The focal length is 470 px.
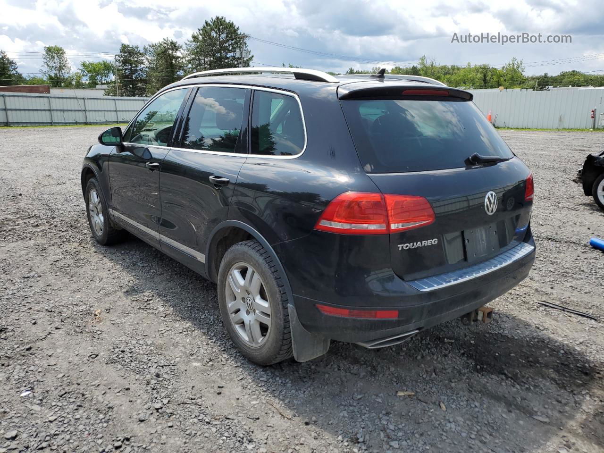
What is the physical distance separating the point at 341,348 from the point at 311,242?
3.80 ft

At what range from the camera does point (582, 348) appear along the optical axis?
3.31m

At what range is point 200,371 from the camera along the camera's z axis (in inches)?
121

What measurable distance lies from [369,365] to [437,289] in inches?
35.0

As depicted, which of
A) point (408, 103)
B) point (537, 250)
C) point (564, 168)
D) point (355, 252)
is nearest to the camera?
point (355, 252)

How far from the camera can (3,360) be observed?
3172 millimetres

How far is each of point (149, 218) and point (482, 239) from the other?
284 centimetres

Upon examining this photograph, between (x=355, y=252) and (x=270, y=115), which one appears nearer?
(x=355, y=252)

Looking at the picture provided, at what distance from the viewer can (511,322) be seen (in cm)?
369

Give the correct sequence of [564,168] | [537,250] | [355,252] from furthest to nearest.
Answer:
[564,168] > [537,250] > [355,252]

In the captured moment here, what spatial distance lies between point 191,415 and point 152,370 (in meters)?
0.57

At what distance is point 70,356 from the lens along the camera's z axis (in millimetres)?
3223

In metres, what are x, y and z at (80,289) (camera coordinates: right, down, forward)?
(-2.03, 0.58, 4.35)

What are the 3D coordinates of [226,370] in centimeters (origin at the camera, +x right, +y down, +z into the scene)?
(-49, 95, 311)

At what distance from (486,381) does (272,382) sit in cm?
134

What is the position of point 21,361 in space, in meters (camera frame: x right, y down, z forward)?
(-1.86, 0.90, 3.16)

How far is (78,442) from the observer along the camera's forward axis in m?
2.45

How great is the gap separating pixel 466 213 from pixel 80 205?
22.0ft

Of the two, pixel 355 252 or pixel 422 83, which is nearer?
pixel 355 252

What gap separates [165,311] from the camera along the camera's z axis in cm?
394

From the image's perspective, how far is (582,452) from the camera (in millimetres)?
2359

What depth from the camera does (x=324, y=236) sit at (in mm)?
2500

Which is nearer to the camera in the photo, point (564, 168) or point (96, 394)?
point (96, 394)
